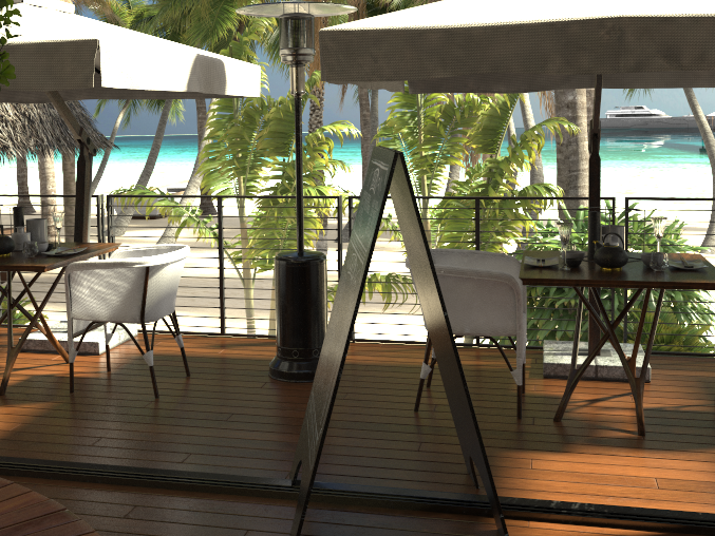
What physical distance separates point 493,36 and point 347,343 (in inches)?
54.4

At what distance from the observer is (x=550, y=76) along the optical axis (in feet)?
19.5

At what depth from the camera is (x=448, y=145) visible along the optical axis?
12028 millimetres

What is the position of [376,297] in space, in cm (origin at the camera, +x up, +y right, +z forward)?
(-57, 38, 1893)

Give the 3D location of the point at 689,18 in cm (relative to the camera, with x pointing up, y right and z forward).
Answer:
(94, 124, 351)

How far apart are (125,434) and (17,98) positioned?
128 inches

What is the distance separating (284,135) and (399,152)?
25.8 ft

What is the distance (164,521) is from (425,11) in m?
2.33

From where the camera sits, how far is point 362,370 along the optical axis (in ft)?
18.6

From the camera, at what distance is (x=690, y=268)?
4586mm

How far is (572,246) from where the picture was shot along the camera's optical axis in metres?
4.88

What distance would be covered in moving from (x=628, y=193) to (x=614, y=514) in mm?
45784

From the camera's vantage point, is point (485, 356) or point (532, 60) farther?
point (485, 356)

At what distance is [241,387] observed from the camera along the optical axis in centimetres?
532

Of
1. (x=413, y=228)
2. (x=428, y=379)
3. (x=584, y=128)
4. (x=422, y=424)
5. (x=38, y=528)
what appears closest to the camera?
(x=38, y=528)

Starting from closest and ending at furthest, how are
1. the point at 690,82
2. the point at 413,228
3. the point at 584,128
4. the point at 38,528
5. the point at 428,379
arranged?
the point at 38,528
the point at 413,228
the point at 428,379
the point at 690,82
the point at 584,128

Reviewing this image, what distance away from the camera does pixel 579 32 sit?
359 centimetres

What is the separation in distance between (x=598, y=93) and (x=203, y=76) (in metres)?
2.23

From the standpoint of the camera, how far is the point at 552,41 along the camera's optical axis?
3615 millimetres

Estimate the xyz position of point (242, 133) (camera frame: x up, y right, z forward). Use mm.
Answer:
(1700, -1454, 11694)

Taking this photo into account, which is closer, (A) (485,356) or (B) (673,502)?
(B) (673,502)

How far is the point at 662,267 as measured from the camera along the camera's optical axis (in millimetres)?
4562

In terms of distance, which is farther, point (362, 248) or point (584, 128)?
point (584, 128)
